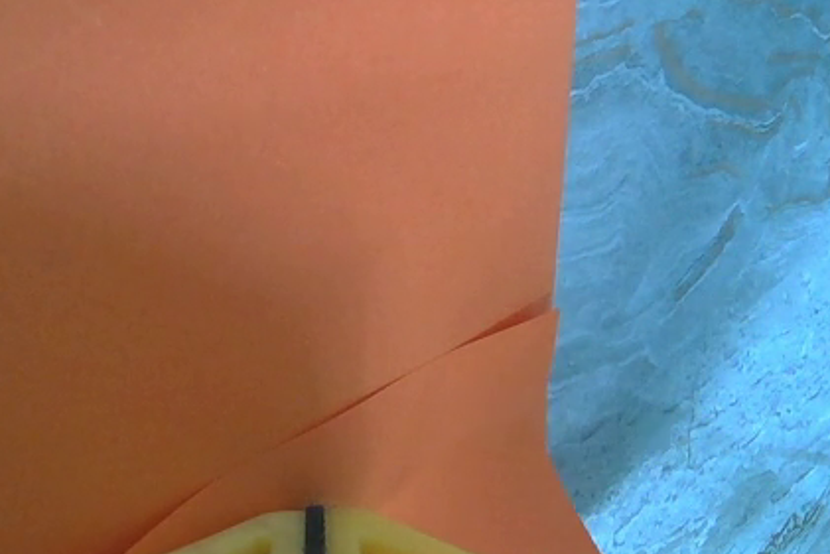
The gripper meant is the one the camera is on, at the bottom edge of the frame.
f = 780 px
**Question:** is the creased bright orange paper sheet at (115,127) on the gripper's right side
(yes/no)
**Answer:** no

